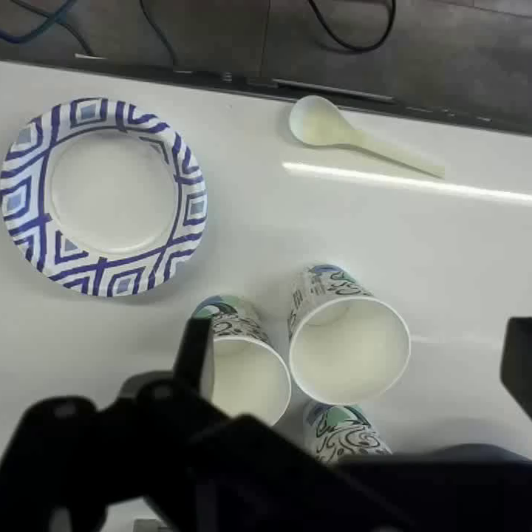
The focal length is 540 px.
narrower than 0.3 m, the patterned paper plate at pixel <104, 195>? Yes.
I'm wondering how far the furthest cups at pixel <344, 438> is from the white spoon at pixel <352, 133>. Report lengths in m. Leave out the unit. 0.251
